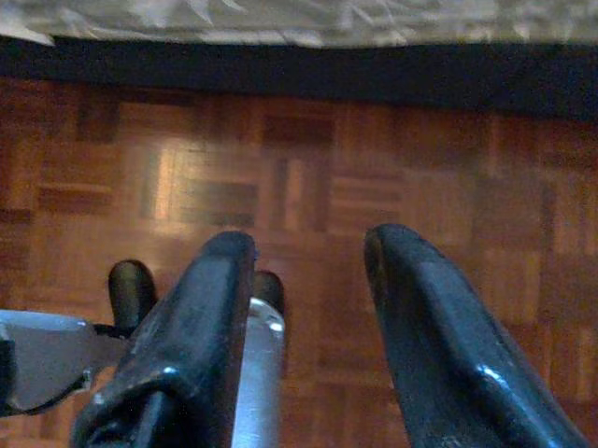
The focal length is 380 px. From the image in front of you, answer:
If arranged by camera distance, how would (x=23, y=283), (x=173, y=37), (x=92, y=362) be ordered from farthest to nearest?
(x=23, y=283) → (x=173, y=37) → (x=92, y=362)

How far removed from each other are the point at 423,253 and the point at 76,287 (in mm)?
717

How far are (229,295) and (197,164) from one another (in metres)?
0.653

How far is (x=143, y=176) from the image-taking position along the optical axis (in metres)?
0.675

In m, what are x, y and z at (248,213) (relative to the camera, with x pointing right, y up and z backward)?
(-0.085, 0.012, -0.690)

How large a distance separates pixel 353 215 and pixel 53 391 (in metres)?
0.516

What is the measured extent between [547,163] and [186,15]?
714mm

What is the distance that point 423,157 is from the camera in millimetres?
722

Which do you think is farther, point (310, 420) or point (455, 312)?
point (310, 420)

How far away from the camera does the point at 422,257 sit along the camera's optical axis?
7.5 centimetres

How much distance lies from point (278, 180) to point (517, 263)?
490 mm

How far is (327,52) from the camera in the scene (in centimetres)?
53.2

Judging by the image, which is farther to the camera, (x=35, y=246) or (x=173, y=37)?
(x=35, y=246)

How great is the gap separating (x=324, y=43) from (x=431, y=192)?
36.2 cm

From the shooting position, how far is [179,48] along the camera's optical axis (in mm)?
530

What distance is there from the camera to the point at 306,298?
685mm

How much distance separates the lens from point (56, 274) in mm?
653

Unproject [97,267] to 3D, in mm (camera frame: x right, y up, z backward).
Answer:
(-347, -84, -660)

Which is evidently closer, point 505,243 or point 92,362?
point 92,362

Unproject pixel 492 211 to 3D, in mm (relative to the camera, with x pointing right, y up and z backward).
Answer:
(390, 17, -726)

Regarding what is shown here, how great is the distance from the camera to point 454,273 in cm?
6.9

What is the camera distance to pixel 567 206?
0.736 metres

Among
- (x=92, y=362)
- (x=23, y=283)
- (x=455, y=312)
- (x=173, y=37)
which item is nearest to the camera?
(x=455, y=312)
